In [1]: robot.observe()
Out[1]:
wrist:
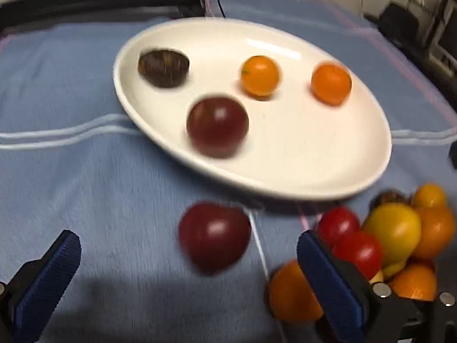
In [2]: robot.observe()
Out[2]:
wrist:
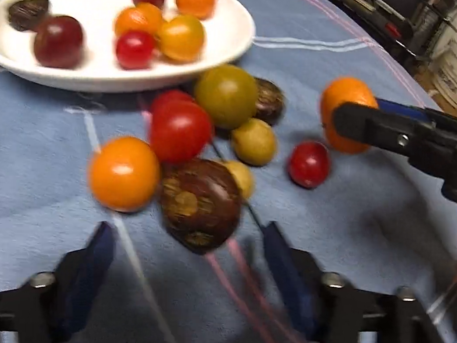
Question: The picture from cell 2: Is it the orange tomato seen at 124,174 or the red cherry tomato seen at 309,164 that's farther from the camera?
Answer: Measured from the camera, the farther of the orange tomato seen at 124,174 and the red cherry tomato seen at 309,164 is the red cherry tomato.

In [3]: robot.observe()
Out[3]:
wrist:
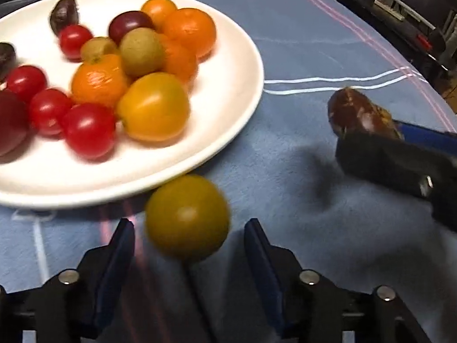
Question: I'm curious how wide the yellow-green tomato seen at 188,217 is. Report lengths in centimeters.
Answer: The yellow-green tomato seen at 188,217 measures 3.5 cm across.

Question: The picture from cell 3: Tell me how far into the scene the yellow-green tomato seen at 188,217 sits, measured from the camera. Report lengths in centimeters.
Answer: The depth at the yellow-green tomato seen at 188,217 is 9.9 cm.

